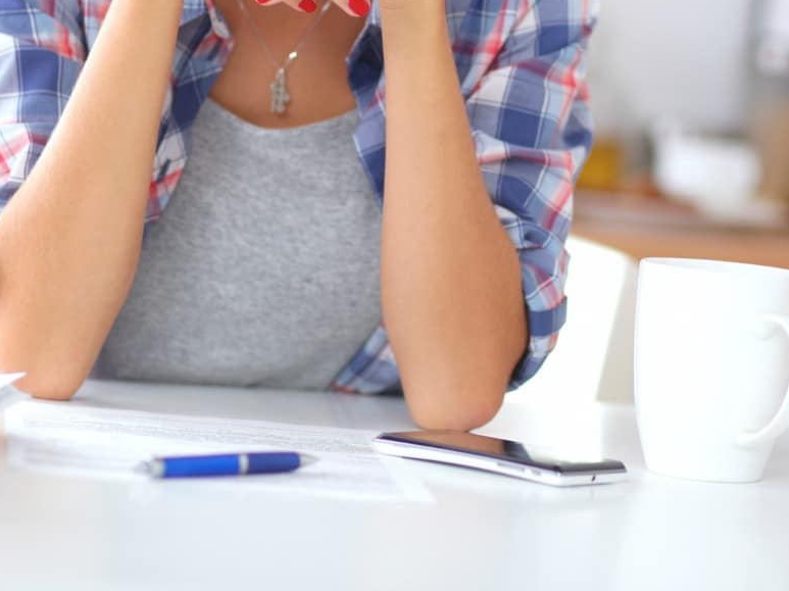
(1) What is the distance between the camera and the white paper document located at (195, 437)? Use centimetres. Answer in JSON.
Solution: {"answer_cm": 115.1}
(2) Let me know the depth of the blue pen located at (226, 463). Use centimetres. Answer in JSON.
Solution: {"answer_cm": 107.3}
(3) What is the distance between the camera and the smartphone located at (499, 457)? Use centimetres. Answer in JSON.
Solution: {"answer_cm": 113.7}
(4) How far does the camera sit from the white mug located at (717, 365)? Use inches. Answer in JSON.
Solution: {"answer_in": 45.4}
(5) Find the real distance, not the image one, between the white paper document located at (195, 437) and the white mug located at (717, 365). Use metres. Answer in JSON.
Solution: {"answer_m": 0.284}
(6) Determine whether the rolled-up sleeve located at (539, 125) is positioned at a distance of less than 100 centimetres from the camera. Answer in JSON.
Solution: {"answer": false}
